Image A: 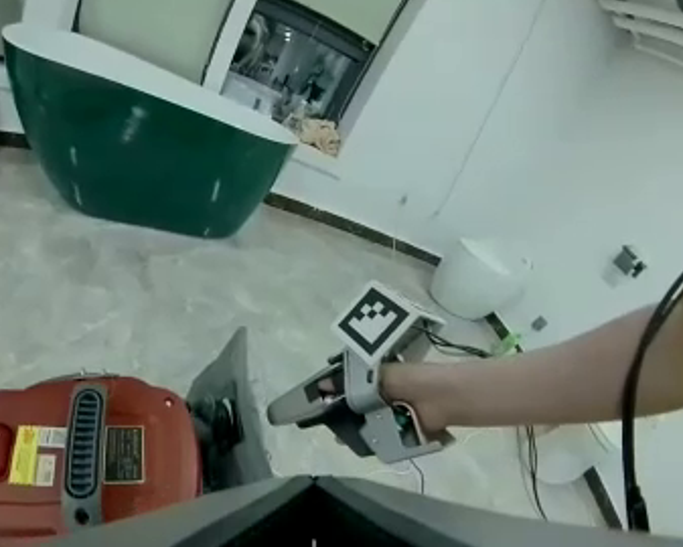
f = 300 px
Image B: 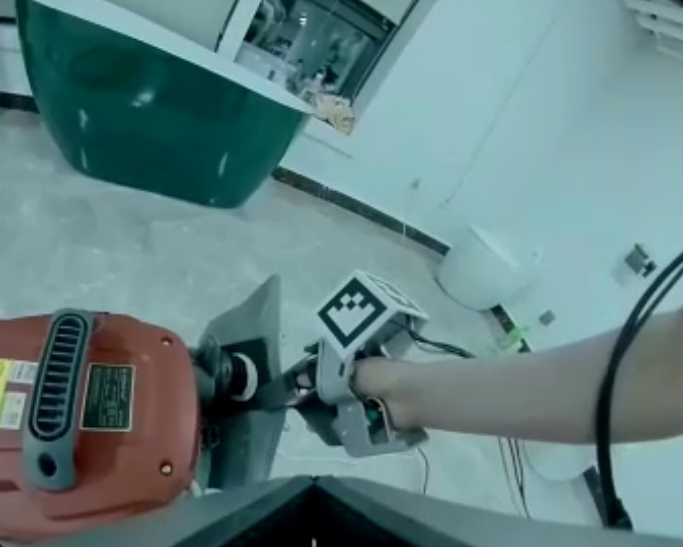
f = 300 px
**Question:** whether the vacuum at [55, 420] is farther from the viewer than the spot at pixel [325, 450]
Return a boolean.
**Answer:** false

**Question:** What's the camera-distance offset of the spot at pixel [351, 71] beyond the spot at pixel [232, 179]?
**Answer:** 59.3 cm

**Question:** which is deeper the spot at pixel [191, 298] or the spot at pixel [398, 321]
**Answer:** the spot at pixel [191, 298]

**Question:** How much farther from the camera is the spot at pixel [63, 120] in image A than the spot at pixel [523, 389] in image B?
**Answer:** 55.4 cm

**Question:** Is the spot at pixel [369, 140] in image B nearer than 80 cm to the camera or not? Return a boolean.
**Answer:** false

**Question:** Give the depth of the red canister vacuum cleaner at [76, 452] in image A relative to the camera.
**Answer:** 17.2 cm

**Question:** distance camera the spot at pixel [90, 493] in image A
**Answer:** 15.6 cm

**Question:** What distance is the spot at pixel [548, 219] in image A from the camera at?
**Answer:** 213.3 cm

